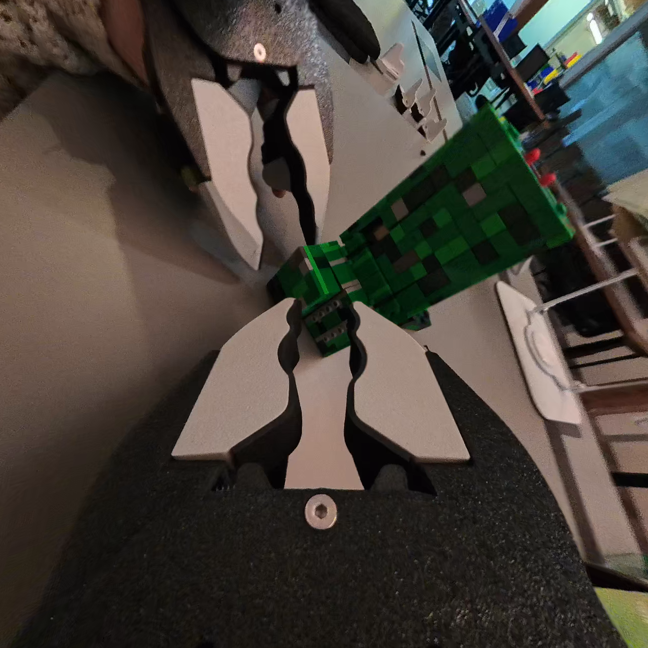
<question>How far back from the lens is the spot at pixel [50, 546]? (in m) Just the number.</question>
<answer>0.097</answer>
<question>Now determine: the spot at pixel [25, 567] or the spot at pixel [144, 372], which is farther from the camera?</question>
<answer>spot at pixel [144, 372]</answer>
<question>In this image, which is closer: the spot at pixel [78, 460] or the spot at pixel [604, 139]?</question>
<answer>spot at pixel [78, 460]</answer>
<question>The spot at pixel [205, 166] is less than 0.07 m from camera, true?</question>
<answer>nope</answer>
